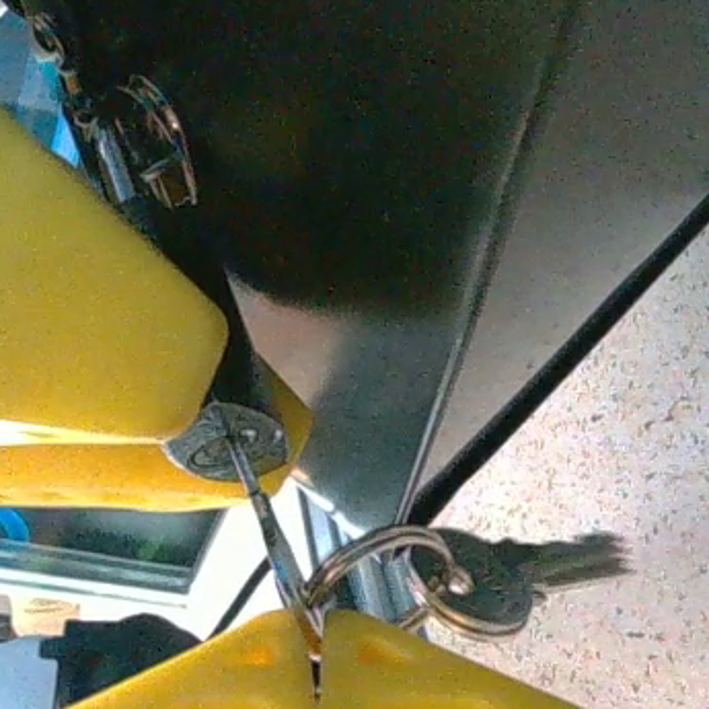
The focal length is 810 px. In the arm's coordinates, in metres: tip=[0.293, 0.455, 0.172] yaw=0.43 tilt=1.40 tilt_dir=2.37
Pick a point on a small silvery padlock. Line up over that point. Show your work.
Small silvery padlock: at (227, 444)
Where the gripper would land: right of the picture
Offset right in the picture ≈ 0.008 m, after correcting for the viewing angle (in raw pixels, the point is left of the landing spot)
Offset up in the picture ≈ 0.020 m
Picture right, in the arm's axes = (cos(yaw), sin(yaw)) = (cos(0.43), sin(0.43)) = (0.909, 0.417)
Picture up, in the arm's axes = (-sin(yaw), cos(yaw)) = (-0.417, 0.909)
Move = offset right · picture right + offset up · picture up = 0.008 · (0.909, 0.417) + 0.020 · (-0.417, 0.909) = (-0.001, 0.022) m
Goal = tip + move = (0.293, 0.455) + (-0.001, 0.022) = (0.292, 0.477) m
Distance to move = √((-0.001)² + 0.022²) = 0.022 m
Lined up before the move (within 0.02 m)? 0.022 ≥ 0.02, so no
